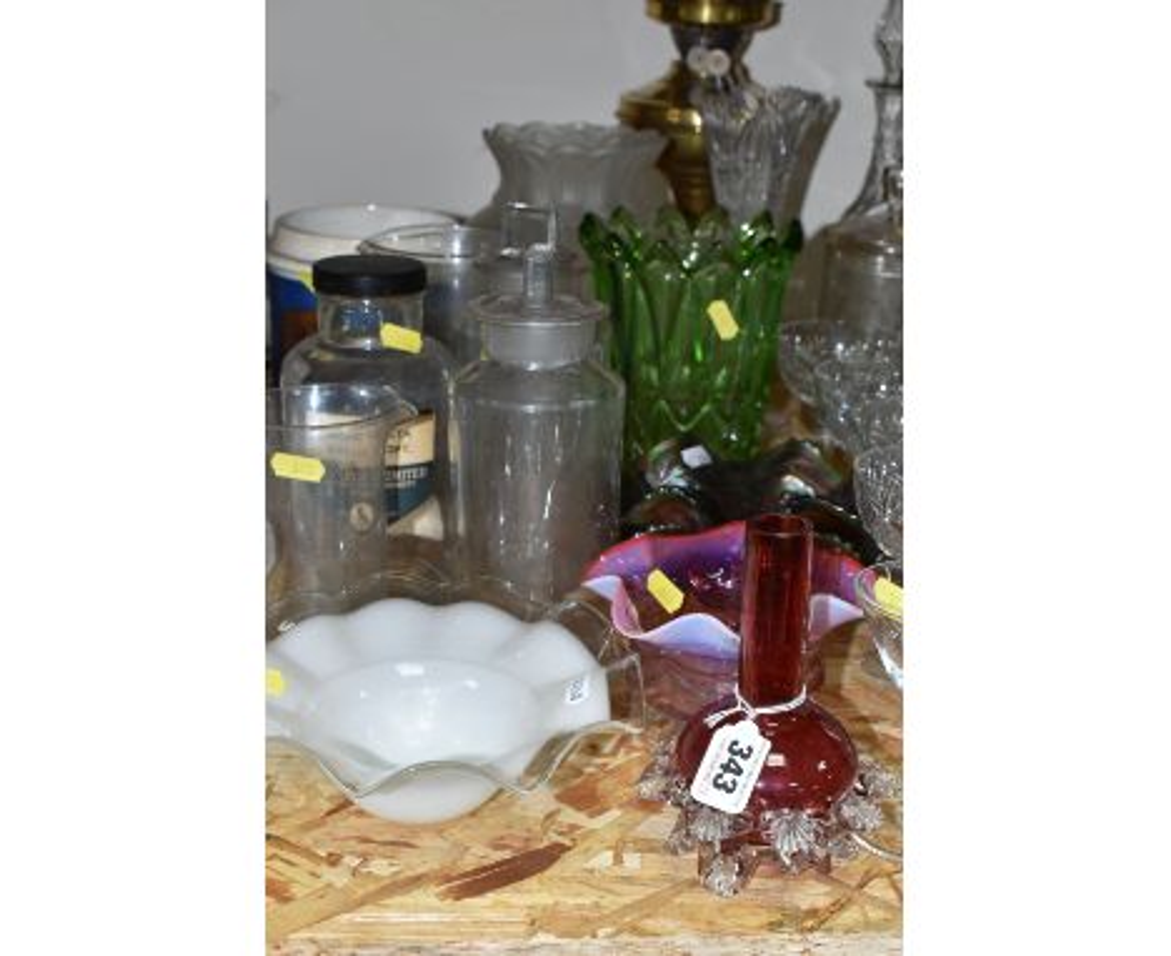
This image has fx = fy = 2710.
Is the cranberry glass vase at x=779, y=684 or the green glass vase at x=691, y=324 the nearer one? cranberry glass vase
Using depth, how far is the glass bottle at x=536, y=439 from the cranberry glass vase at x=779, y=684? Use meters. Leave out the unit. 0.35
How wide is the glass bottle at x=536, y=439, for grasping purposes? Use meters. Leave out the unit. 0.11
